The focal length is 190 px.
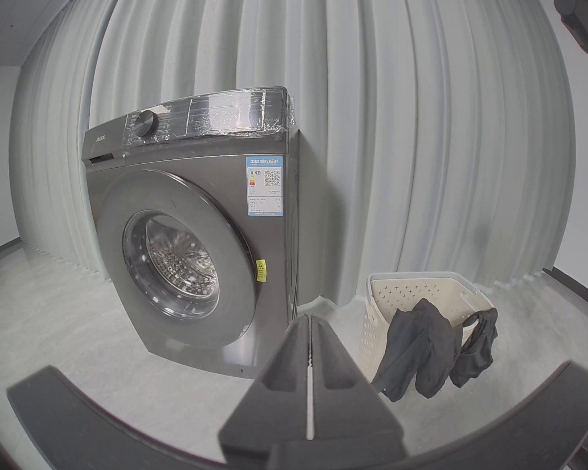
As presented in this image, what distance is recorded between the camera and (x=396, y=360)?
0.35 meters

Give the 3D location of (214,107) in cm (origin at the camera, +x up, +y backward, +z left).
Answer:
(23.1, -28.9, 15.1)

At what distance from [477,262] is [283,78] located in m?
1.39

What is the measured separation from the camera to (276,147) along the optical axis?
0.31m

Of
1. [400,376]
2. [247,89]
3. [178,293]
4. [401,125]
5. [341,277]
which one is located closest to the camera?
[247,89]

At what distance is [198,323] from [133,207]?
0.33m

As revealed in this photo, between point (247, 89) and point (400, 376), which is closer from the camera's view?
point (247, 89)

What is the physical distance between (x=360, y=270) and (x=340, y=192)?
0.44 metres

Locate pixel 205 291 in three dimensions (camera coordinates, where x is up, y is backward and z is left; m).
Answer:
(-0.170, -0.521, 0.261)

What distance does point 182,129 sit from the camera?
0.30 metres

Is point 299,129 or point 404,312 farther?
point 299,129

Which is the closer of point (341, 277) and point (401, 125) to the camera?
point (401, 125)

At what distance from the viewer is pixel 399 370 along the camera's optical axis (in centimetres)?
34.7

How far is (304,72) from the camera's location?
56.2 centimetres

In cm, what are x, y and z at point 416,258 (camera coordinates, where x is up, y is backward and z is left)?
(-12.8, -83.6, -60.9)

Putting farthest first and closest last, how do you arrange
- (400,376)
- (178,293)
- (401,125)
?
(401,125)
(178,293)
(400,376)

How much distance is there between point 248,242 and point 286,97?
0.940 feet

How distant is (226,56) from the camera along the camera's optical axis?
606 millimetres

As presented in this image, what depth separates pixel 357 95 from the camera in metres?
0.58

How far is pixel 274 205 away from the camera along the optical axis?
350 mm

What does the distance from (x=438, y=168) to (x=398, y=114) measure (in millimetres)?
296

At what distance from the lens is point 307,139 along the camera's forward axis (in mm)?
664

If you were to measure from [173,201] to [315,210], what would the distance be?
57.1 cm
